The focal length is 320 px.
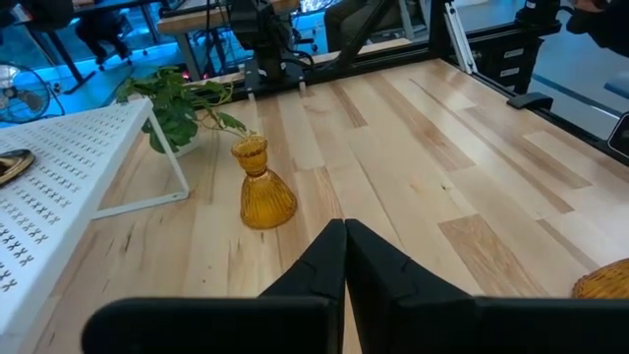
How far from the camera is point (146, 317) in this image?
0.115 ft

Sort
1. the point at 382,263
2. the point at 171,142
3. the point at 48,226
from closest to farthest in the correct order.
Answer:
the point at 382,263 < the point at 48,226 < the point at 171,142

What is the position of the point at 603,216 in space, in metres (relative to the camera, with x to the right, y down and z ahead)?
(0.286, 0.036, 0.314)

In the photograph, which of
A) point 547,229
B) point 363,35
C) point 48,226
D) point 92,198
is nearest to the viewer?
point 48,226

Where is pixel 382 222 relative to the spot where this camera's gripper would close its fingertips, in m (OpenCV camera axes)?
(0.063, 0.027, 0.243)

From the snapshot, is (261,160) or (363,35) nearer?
(261,160)

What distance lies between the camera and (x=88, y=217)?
0.732 feet

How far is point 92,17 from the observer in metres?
3.702

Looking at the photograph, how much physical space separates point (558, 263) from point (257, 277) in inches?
10.99

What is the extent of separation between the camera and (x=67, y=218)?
20.8cm

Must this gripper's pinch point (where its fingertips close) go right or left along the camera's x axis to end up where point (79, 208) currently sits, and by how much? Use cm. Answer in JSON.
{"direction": "left", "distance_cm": 17.3}

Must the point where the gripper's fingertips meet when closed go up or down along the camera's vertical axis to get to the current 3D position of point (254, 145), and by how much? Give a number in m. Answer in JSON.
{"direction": "up", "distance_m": 0.057}

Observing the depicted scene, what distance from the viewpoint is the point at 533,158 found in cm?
39.7

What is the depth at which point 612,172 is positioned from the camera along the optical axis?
0.358m

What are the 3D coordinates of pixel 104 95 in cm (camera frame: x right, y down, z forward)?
(-226.0, -90.4, 336.0)

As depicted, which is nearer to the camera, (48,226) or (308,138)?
(48,226)

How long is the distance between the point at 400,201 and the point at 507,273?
0.132 meters

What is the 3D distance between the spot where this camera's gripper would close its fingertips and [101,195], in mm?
222

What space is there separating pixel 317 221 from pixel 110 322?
1.102 ft

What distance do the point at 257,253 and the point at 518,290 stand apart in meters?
0.249

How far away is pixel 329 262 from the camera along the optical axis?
2.88 inches

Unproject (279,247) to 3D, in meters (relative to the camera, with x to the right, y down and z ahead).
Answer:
(-0.040, 0.072, 0.346)

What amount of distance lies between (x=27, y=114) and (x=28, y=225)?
394.1 centimetres

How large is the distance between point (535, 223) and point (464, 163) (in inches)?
4.54

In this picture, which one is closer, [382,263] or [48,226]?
[382,263]

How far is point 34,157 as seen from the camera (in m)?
0.285

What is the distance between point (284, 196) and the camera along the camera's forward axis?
0.376 meters
